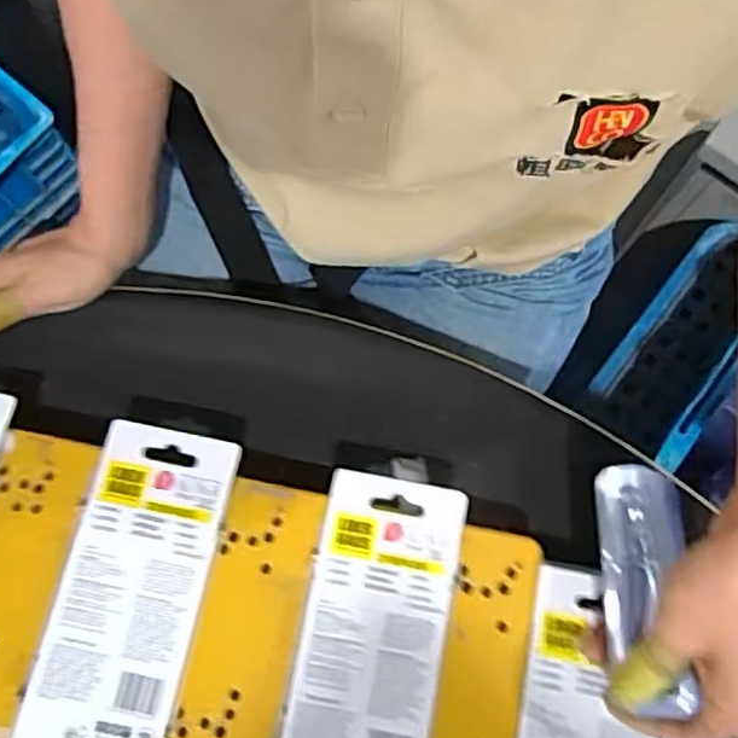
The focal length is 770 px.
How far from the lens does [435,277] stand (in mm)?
532

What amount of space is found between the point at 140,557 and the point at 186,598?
0.104 ft

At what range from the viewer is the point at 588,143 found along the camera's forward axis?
253mm

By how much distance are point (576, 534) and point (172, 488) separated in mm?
227

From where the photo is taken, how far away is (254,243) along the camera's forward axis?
0.547m

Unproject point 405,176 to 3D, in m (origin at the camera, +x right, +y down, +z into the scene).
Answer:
(0.014, -0.076, 0.295)

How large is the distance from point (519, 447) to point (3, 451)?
0.286 m

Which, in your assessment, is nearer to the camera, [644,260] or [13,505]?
[13,505]

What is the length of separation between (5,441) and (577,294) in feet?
1.262

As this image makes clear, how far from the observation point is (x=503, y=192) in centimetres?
29.0

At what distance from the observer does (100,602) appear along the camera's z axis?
40.4 centimetres

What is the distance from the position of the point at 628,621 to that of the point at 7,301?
0.393 metres

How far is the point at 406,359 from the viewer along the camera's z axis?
489mm

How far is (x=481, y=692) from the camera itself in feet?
1.290

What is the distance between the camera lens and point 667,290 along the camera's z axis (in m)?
0.768

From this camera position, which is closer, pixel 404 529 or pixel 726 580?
pixel 726 580

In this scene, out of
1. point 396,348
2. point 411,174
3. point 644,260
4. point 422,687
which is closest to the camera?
point 411,174

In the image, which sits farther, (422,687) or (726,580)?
(422,687)

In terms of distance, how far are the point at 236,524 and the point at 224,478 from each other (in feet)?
0.080

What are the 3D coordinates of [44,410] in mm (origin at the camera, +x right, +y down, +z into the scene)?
(-194, 24, 472)

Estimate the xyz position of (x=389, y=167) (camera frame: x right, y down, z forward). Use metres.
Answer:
(0.008, -0.078, 0.291)

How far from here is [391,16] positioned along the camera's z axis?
0.729 feet

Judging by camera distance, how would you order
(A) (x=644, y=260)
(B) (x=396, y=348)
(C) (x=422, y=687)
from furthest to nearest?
(A) (x=644, y=260)
(B) (x=396, y=348)
(C) (x=422, y=687)
